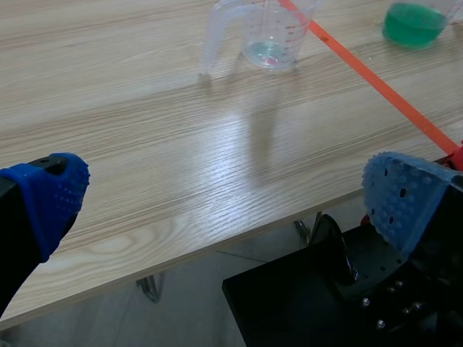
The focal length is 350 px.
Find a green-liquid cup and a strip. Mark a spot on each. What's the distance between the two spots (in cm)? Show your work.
Green-liquid cup: at (412, 26), depth: about 46.3 cm
Strip: at (399, 103), depth: about 40.7 cm
Difference across the image: about 12.3 cm
Depth difference = 46.3 - 40.7 = 5.6 cm
Straight-line distance = sqrt(difference across the image^2 + depth difference^2) = sqrt(12.3^2 + 5.6^2) = 13.5 cm
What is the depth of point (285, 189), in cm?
32.9
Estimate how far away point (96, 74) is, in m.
0.435
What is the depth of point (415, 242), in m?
0.091
